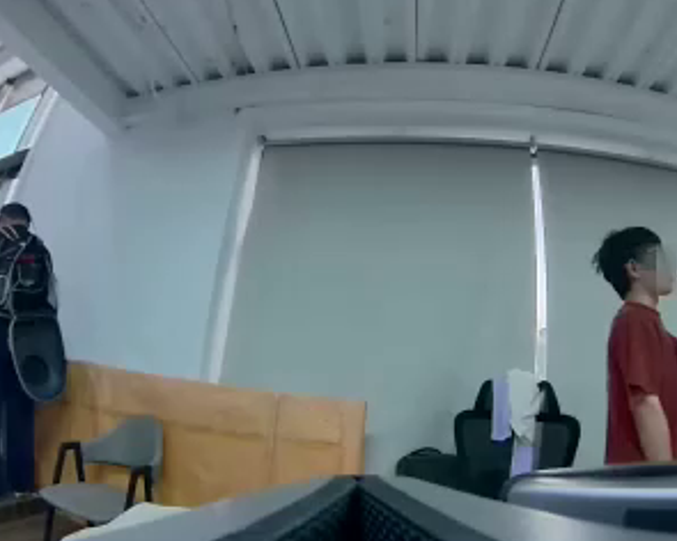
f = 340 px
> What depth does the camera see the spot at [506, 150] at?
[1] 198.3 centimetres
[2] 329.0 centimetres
[1] 198.3 centimetres
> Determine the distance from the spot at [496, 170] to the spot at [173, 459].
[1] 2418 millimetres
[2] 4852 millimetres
[1] 2418 millimetres
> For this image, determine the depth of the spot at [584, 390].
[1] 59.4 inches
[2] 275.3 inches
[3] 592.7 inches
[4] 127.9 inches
[1] 59.4 inches
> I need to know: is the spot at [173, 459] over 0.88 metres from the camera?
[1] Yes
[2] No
[1] Yes
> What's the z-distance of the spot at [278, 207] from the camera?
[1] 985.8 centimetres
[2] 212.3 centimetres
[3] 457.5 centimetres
[2] 212.3 centimetres
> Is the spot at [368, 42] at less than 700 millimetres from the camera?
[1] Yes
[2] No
[2] No
